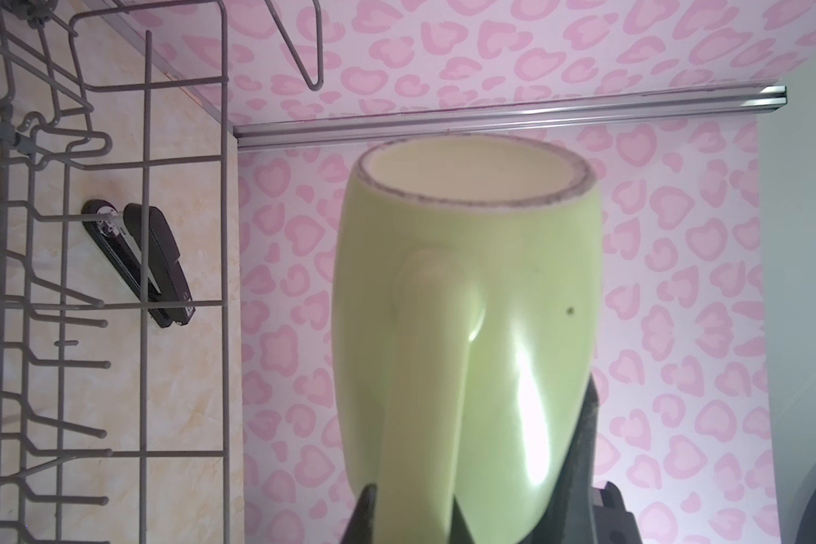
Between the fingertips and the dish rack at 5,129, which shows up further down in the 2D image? The fingertips
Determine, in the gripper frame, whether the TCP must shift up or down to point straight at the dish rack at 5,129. Up
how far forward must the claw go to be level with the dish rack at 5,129 21.3 cm
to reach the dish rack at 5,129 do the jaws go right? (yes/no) No
